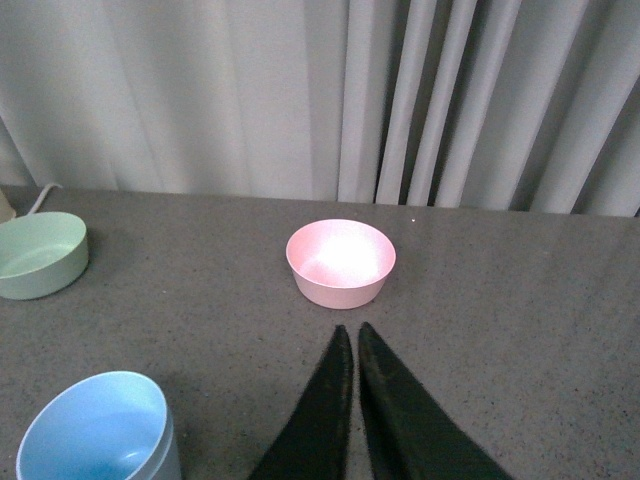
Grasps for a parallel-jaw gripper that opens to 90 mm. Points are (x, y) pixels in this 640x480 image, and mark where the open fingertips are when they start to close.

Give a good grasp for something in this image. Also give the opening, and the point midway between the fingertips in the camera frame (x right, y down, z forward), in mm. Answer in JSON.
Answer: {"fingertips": [[358, 282], [370, 317]], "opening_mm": 53, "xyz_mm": [46, 56, 415]}

